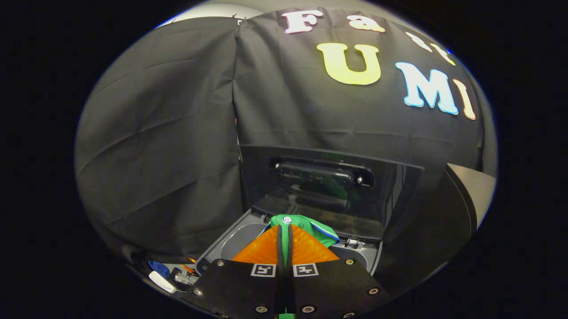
- From where this photo was taken, how far away is the green garment located at (x=306, y=223)? Roughly is fine. Don't use digits.
- Fifteen centimetres
- From where this photo was taken, how far away is the point at (x=320, y=125)? Roughly is fine. Don't use digits.
- Sixty-five centimetres
- From where this photo was taken, how far away is the washing machine lid located at (x=323, y=186)? Roughly is fine. Don't use digits.
- Twenty-four centimetres
